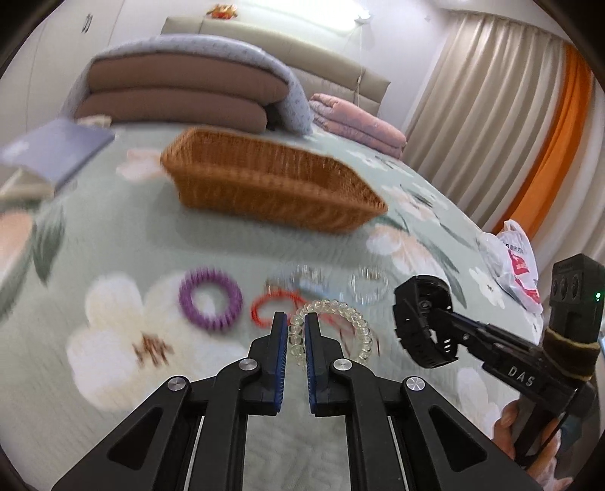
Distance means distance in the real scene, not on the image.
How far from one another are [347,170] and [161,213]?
309mm

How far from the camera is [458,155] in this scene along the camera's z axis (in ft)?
4.684

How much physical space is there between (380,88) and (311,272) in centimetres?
212.0

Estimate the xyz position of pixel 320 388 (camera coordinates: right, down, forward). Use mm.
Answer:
(7, 44, 70)

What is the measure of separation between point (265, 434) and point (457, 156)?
209.5cm

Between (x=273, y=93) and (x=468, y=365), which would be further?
(x=273, y=93)

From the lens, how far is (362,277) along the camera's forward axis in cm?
27.0

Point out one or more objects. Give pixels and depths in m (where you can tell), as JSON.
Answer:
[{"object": "plastic bag", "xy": [511, 261]}, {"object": "red cord bracelet", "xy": [270, 306]}, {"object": "wicker basket", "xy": [272, 189], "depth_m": 0.226}, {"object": "blue book", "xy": [53, 151]}, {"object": "blue blanket", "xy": [182, 98], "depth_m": 0.474}, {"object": "clear coil hair tie", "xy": [346, 315]}]

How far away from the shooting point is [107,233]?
0.588ft

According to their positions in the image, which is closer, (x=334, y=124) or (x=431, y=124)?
(x=334, y=124)

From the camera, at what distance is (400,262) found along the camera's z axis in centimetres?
32.8

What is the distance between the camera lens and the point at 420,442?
0.138 ft

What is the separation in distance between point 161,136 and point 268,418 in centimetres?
55.9

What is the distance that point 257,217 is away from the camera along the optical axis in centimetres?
27.8

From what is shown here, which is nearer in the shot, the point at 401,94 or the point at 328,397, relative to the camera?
the point at 328,397

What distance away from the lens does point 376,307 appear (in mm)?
238

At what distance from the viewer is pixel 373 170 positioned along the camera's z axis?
76.2cm

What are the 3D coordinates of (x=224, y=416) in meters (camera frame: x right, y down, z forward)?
(-0.020, 0.043, 0.051)
